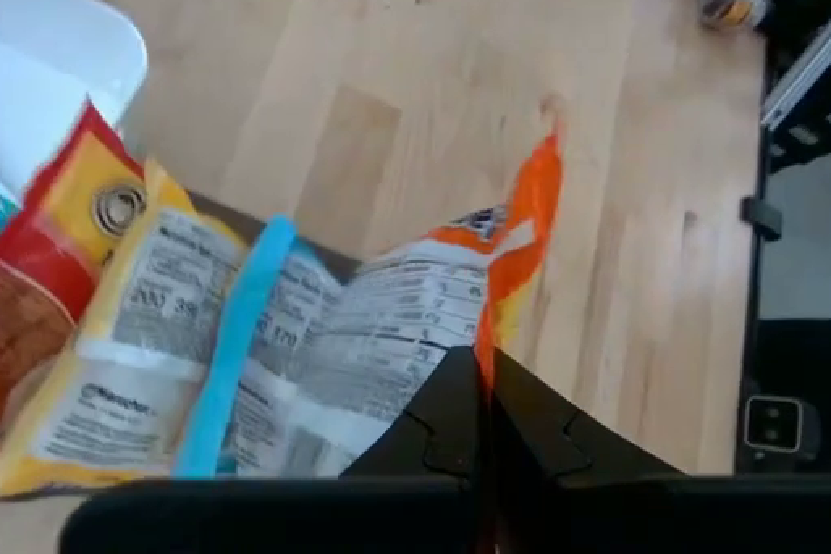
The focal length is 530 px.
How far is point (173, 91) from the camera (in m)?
0.31
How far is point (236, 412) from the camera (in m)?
0.21
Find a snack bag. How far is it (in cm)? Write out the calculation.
Position in the image: (97, 427)
Opposite edges: (52, 488), (216, 221)
Span in the image = √((216 - 52)² + (488 - 221)²) = 313 px
Actual span ≈ 11.2 cm
Distance = focal length × actual span / span in the image = 530 × 11.2 / 313 = 19.0 cm
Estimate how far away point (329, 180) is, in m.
0.34
